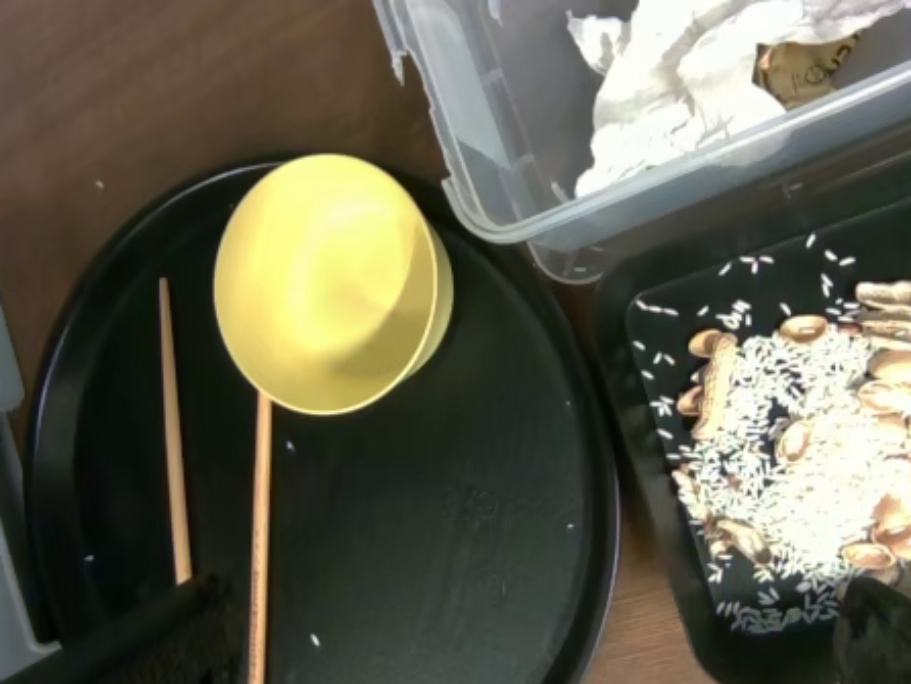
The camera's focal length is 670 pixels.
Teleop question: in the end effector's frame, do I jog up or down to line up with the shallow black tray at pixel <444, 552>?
Down.

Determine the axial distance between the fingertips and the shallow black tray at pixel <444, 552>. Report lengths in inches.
7.8in.

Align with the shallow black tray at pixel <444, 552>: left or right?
Left.

